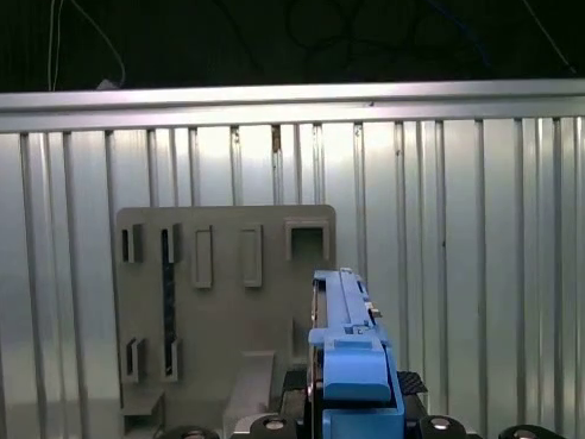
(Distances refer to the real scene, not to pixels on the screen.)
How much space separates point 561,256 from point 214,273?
13.74 inches

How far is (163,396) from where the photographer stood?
0.47 meters

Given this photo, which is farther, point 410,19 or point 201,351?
point 410,19

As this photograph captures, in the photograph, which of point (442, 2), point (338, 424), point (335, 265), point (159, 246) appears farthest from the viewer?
point (442, 2)

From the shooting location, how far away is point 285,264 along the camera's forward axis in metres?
0.46

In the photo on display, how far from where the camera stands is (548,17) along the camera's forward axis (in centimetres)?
125.8

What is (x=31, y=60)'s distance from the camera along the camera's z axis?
128.4 centimetres

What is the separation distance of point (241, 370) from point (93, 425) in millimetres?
173

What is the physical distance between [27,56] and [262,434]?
1.45 m

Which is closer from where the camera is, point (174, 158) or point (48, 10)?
point (174, 158)

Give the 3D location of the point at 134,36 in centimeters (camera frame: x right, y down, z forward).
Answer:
(-42.2, -49.2, 127.6)

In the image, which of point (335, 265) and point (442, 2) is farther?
point (442, 2)

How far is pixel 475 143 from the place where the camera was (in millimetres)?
459

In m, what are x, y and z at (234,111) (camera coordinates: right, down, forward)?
(-0.055, -0.104, 0.457)

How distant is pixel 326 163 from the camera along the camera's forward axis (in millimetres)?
460

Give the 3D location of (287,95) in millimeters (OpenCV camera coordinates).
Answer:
(-5, -119, 454)

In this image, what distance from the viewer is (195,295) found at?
460 mm

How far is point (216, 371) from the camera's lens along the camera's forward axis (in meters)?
0.47

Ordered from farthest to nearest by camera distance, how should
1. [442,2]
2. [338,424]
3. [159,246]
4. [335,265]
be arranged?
[442,2], [335,265], [159,246], [338,424]

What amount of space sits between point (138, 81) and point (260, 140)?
95.4 cm

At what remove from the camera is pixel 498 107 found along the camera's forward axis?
1.486ft

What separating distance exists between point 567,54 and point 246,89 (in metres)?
1.20

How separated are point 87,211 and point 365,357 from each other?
40.3 cm
